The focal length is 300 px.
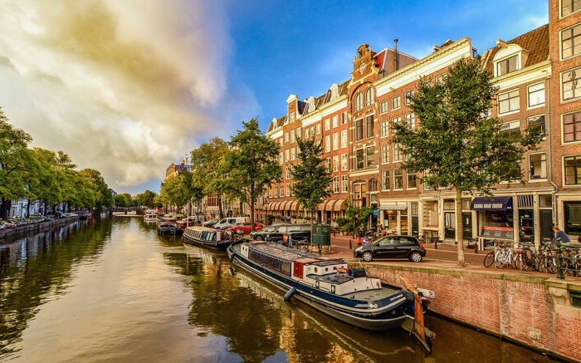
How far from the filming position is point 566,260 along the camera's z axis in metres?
13.8

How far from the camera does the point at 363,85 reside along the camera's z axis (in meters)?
42.6

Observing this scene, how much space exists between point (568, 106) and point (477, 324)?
19.9m

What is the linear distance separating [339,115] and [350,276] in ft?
118

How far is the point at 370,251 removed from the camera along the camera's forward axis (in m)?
21.2

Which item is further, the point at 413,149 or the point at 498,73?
the point at 498,73

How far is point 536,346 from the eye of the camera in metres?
12.0

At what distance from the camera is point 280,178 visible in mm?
54043

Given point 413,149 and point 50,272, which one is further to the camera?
point 50,272

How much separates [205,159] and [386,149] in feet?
136

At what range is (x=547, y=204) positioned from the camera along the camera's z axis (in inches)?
951

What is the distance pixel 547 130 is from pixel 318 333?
24208 mm

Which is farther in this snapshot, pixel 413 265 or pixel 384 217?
pixel 384 217

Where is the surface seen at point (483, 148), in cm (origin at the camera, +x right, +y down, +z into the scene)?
(1076, -185, 1699)

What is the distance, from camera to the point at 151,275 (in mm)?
25997

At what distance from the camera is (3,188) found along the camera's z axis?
4503 cm

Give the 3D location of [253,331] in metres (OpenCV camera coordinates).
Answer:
(-1.80, 7.38, 14.82)

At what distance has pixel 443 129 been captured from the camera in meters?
18.1

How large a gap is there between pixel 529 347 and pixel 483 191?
833 centimetres

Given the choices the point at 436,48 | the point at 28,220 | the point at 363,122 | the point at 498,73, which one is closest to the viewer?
the point at 498,73

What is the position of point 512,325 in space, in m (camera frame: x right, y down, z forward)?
(9.38, 6.06, 12.76)

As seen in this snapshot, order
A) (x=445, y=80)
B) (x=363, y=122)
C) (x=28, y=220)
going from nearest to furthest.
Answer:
(x=445, y=80), (x=363, y=122), (x=28, y=220)

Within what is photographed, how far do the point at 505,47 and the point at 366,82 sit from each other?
17.1 meters
